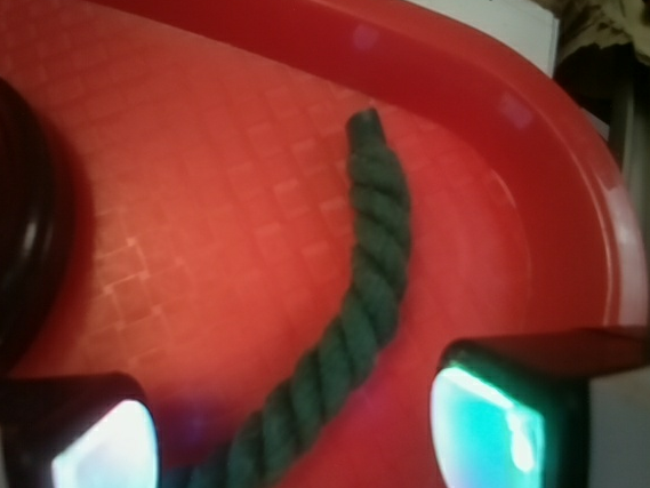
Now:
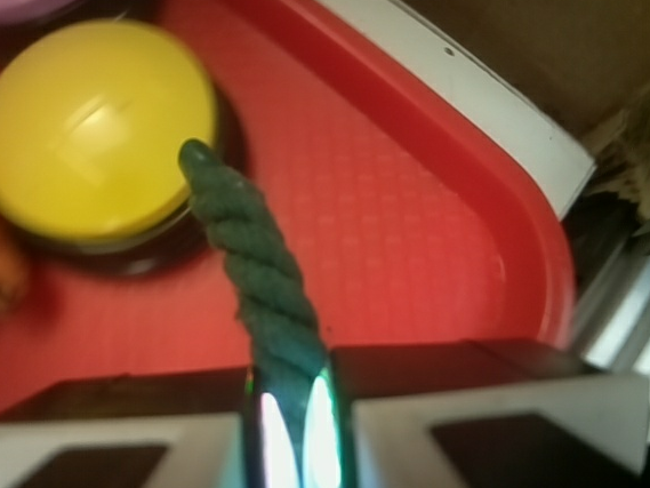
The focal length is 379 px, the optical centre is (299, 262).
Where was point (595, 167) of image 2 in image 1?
[558, 20]
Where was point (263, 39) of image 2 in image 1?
[51, 0]
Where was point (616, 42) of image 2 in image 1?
out of view
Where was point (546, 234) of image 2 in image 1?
[552, 113]
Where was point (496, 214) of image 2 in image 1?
[466, 112]
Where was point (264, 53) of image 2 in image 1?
[57, 15]
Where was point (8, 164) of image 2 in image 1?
out of view
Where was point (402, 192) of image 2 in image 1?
[321, 131]
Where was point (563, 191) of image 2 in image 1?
[534, 60]
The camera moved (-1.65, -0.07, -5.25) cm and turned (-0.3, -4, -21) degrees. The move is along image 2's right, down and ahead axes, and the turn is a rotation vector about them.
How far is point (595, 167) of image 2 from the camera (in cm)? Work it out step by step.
In image 1: (558, 20)
Lens distortion: too large to triangulate
Depth ≈ 15.9 cm
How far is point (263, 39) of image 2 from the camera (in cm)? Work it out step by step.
In image 1: (51, 0)
Lens distortion: too large to triangulate
Depth ≈ 15.0 cm
